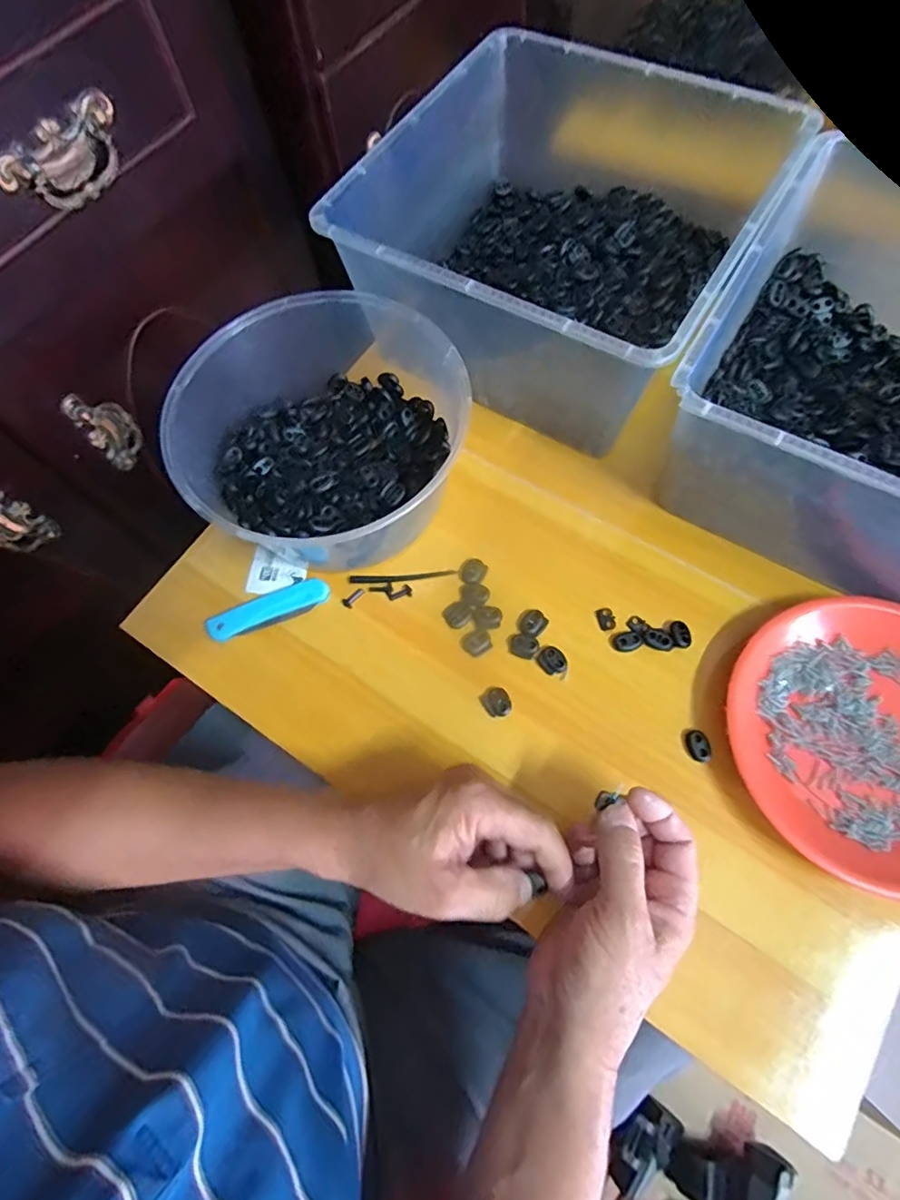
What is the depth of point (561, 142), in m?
0.432
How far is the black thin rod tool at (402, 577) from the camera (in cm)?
46.5
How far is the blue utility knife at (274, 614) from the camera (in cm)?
45.5
